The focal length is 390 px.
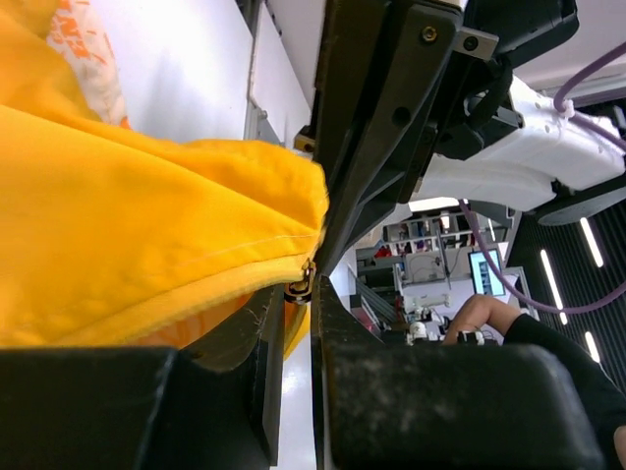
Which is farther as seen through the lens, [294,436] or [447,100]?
[294,436]

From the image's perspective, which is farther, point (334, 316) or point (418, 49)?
point (418, 49)

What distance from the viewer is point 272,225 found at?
14.0cm

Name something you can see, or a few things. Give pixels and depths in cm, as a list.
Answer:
- yellow fabric [146, 215]: 13.2 cm
- small metal zipper slider [299, 287]: 14.5 cm

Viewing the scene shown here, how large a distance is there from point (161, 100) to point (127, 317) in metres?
0.228

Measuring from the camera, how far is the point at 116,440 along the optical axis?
3.0 cm

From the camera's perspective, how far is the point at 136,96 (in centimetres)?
26.6

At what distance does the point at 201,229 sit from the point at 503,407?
0.111 m

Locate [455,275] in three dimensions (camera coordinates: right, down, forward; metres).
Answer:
(1.108, 0.317, 2.973)

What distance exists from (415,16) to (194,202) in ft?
0.385

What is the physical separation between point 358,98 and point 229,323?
121 mm

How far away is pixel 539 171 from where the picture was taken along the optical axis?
1.298 ft

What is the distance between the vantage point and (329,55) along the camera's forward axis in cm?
17.4

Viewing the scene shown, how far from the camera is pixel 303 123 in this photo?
0.679 metres

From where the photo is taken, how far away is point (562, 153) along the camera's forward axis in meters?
0.358

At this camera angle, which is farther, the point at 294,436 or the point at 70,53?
the point at 294,436

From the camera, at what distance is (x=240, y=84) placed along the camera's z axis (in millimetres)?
450

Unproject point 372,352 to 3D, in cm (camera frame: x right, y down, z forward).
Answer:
(0.5, 1.1, 3.5)
